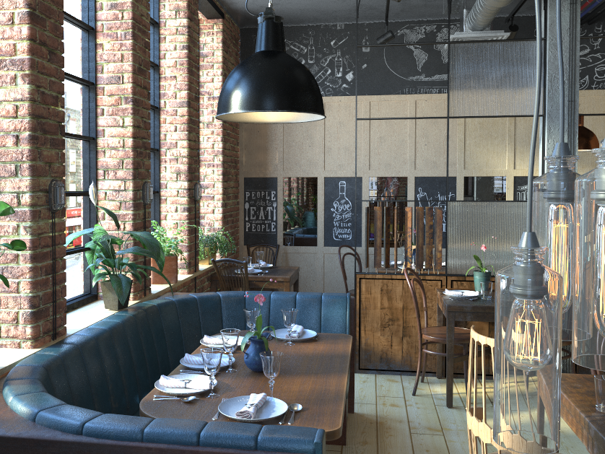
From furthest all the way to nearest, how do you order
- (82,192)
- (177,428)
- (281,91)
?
(82,192), (281,91), (177,428)

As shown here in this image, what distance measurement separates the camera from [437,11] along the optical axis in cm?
654

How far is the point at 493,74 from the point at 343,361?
2949mm

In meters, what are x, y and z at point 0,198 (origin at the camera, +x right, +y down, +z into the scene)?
(-1.33, -0.13, 2.72)

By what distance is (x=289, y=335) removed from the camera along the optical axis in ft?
11.6

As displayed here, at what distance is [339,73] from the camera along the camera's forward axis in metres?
6.94

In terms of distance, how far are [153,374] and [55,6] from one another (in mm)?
2025

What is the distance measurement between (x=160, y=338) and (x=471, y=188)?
419 cm

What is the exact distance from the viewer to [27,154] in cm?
270

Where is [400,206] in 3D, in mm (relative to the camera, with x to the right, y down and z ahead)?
(1048, -220, 6941)

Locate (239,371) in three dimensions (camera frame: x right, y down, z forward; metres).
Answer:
(-0.30, 0.68, 3.02)

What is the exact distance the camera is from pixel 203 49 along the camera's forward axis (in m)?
6.26

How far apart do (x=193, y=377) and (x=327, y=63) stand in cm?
483

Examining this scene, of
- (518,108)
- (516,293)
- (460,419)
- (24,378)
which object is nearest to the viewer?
(516,293)

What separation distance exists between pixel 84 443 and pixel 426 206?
18.1 ft

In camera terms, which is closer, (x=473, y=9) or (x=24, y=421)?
(x=24, y=421)

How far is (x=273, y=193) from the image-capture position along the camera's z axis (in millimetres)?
7081

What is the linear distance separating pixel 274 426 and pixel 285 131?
537 cm

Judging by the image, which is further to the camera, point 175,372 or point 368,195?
point 368,195

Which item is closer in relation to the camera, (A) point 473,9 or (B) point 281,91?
(B) point 281,91

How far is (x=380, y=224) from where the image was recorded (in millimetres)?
5235

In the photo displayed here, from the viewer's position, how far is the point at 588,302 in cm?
74

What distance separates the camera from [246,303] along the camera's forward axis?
167 inches
